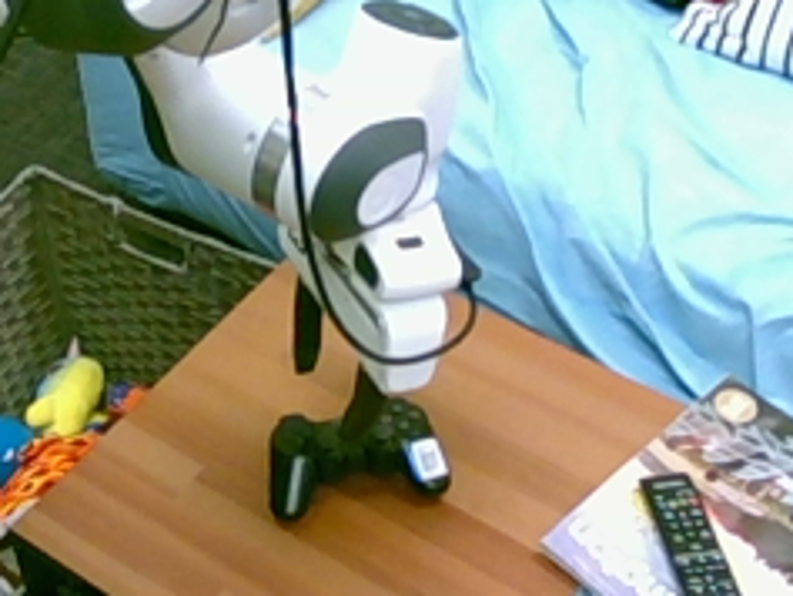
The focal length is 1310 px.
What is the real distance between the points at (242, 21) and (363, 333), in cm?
38.1
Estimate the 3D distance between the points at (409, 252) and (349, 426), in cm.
17.8
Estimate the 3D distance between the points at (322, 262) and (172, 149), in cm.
19.2
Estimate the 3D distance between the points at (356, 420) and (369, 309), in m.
0.108
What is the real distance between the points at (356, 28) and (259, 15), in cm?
24.0
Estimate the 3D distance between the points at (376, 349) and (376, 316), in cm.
2.4
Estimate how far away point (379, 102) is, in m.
0.815
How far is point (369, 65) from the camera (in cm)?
82.3
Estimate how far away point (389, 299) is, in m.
0.898
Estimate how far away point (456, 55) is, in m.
0.853
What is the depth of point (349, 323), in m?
0.977
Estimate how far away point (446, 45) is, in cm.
84.3
